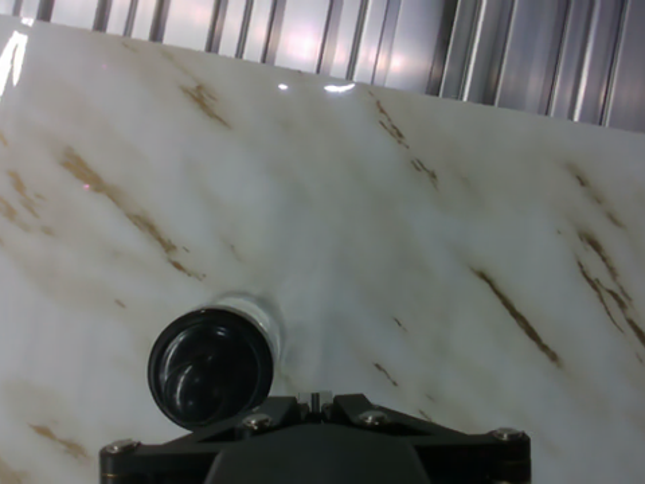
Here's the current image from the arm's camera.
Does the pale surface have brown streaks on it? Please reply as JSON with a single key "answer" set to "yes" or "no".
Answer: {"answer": "yes"}
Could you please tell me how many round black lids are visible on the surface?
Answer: There is one round black lid visible.
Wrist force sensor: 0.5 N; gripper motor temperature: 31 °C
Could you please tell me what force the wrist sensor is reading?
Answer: The wrist force sensor is reading 0.5 N.
How far away does the lid at pixel <211, 366> sit from the point where this was shot (centimeters)? No need to be exact.
Answer: 30 centimeters
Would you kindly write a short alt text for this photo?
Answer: A gripper's view of a black-topped container on a glossy, marble-patterned surface beside a ridged metallic panel.
